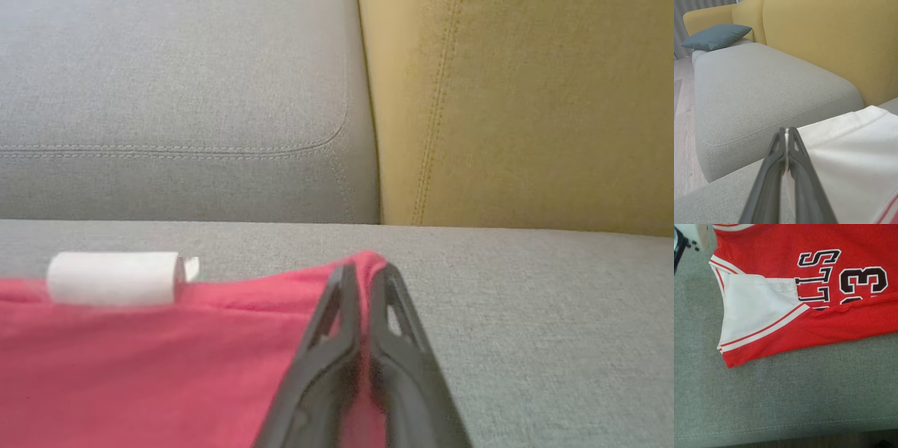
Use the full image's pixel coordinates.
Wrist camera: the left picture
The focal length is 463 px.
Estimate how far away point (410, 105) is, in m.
0.364
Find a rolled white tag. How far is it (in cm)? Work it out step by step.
Location: (114, 279)
Opposite edges: (122, 252), (122, 306)
Span in the image = 306 - 252 = 54 px
Actual span ≈ 2.4 cm
Distance from the camera = focal length · actual span / span in the image = 463 · 2.4 / 54 = 20.6 cm
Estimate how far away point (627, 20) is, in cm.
27.3
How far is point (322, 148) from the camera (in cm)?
42.9
